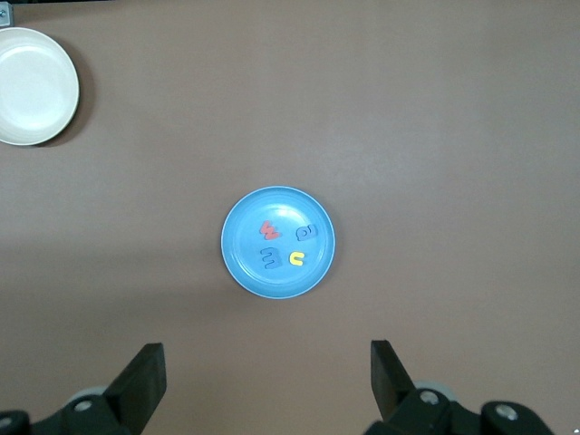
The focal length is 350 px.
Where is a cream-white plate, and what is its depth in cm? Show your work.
Pixel: (39, 79)
Edges: (39, 32), (39, 143)
Span in the image = 143 - 32 = 111 px
True span ≈ 18.9 cm
Distance = focal length · true span / span in the image = 350 · 18.9 / 111 = 59.6 cm
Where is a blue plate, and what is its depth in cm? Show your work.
Pixel: (278, 231)
Edges: (221, 242), (334, 242)
Span in the image = 334 - 221 = 113 px
True span ≈ 19.7 cm
Distance = focal length · true span / span in the image = 350 · 19.7 / 113 = 61.0 cm
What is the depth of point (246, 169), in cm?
62.5
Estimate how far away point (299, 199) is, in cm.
61.4
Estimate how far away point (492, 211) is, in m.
0.625
